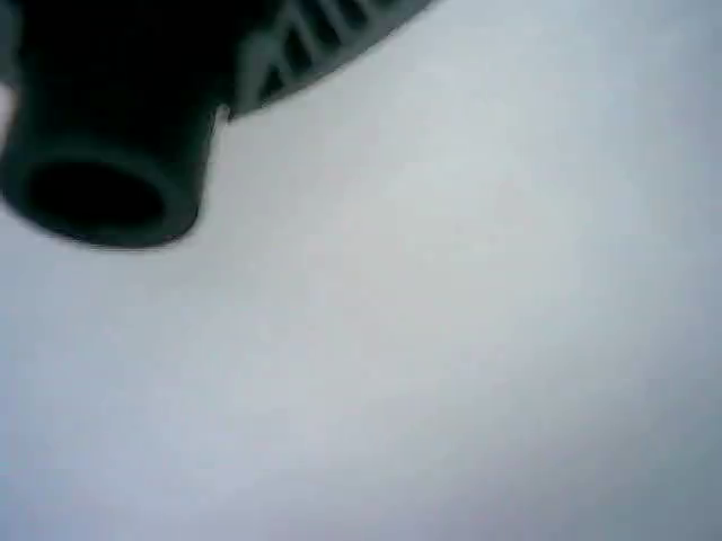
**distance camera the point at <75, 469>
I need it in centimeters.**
Its depth is about 20.8 cm.

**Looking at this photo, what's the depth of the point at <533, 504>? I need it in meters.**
Roughly 0.213 m from the viewpoint.

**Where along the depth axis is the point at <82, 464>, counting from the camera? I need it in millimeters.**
Depth: 209 mm.

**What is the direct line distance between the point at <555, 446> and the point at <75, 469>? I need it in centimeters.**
About 20.4 cm, straight-line.

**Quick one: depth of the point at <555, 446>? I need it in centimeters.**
I'd estimate 22.9 cm.

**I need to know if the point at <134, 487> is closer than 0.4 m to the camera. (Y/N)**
Y.

